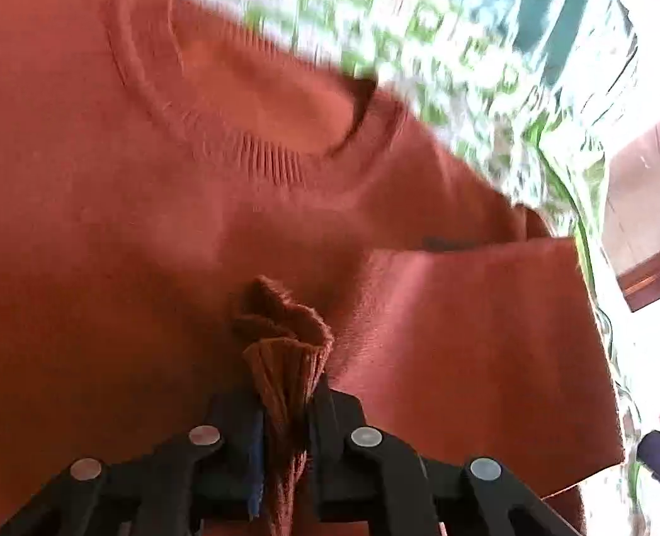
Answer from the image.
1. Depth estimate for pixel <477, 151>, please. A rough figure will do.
35 centimeters.
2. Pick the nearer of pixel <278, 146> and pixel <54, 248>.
Pixel <54, 248>.
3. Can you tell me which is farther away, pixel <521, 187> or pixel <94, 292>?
Pixel <521, 187>.
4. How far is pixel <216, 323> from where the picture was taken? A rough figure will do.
14 centimeters.
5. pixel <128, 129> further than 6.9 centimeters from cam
Yes.
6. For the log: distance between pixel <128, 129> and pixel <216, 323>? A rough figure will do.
9 centimeters.
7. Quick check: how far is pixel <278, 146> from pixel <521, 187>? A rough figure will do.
33 centimeters.
